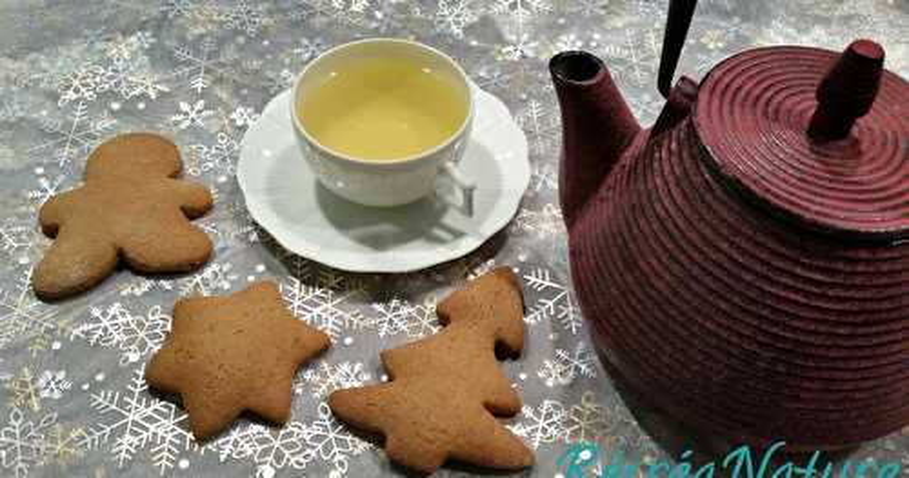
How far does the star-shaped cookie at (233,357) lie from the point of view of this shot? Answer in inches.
22.9
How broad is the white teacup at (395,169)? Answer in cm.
8.4
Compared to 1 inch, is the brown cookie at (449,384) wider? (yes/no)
Yes
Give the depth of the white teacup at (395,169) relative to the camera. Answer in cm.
59.6
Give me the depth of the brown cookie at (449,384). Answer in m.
0.576
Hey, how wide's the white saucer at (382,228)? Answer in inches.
5.3
